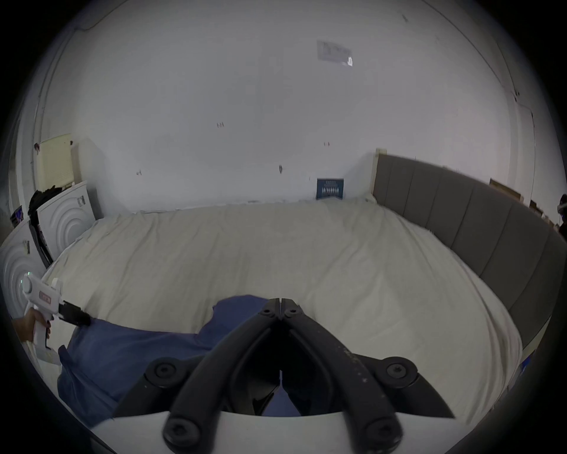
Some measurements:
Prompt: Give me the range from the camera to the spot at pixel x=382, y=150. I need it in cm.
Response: 83.7 cm

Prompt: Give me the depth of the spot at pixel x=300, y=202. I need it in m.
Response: 0.909 m

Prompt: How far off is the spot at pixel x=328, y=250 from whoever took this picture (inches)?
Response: 19.2 in

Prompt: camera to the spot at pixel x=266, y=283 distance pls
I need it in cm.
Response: 38.1 cm

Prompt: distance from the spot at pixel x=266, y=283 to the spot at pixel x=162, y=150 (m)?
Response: 1.007 m

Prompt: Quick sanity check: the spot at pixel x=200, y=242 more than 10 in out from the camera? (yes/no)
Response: yes

